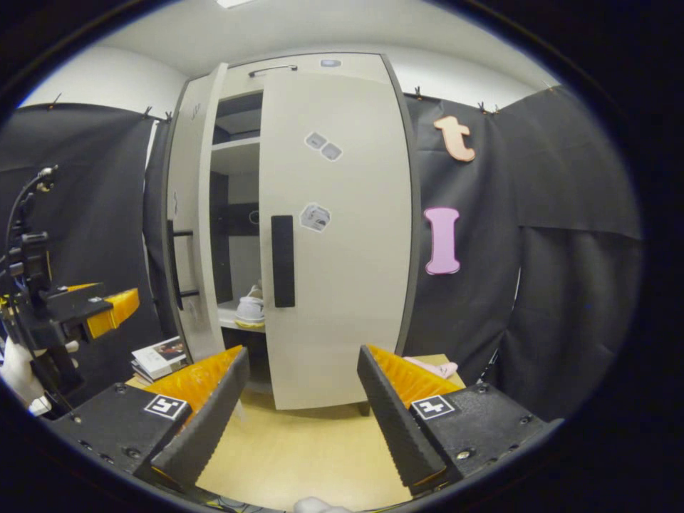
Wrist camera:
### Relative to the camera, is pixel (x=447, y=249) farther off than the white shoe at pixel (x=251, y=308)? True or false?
True.

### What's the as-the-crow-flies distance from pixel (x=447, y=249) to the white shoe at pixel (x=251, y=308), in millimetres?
Around 879 millimeters.

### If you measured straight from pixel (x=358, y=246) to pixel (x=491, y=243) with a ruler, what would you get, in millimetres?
I get 912 millimeters.

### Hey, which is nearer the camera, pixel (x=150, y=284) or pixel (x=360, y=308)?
Pixel (x=360, y=308) is closer to the camera.

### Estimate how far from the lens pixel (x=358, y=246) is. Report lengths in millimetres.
Approximately 369 millimeters.

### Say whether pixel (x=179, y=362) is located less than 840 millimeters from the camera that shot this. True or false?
True.

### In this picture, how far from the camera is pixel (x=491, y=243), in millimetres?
Approximately 936 millimeters.

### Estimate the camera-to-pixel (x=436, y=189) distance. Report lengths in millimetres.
940 millimeters, roughly.

